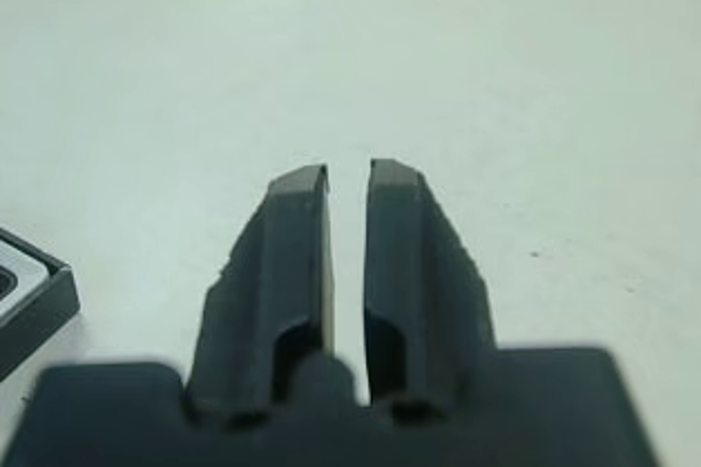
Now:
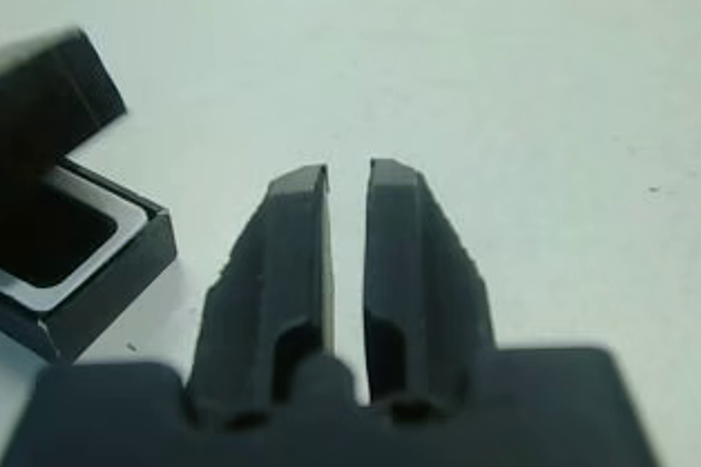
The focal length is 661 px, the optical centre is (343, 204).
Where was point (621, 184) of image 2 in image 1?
[507, 249]
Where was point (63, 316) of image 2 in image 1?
out of view
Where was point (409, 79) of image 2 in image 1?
[321, 142]
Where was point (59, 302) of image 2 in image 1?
out of view
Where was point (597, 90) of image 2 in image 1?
[494, 159]
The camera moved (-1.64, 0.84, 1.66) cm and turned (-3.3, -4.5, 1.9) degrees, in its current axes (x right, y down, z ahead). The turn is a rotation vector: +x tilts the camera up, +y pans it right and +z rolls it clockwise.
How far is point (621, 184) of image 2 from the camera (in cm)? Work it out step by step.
In image 1: (507, 249)
Lens distortion: small
Without the rotation = (507, 249) rotated by (3.3, 4.5, -1.9) degrees = (564, 205)
Disparity in x = 564 - 621 = -57 px
Pixels from centre = 564 - 343 = 221 px
Depth = (focal length · move right - pixels from centre · move ahead) / disparity = (661 · (-1.64) - 221 · 1.66) / (-57) = (-1084.04 - 366.86) / (-57) = -1450.9 / (-57) = 25.5 cm
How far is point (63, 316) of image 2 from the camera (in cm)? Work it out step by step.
In image 1: out of view, so can't triangulate
Depth ≈ 17.7 cm
